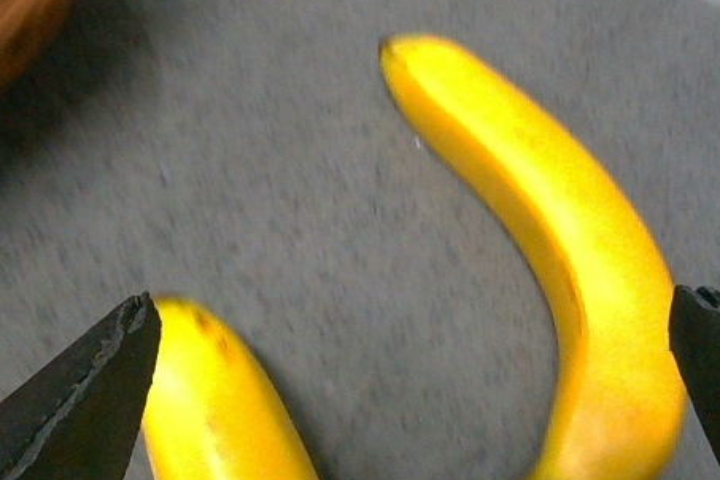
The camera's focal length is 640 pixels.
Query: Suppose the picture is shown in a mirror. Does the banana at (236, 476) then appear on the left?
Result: no
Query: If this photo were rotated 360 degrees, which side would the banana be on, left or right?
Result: left
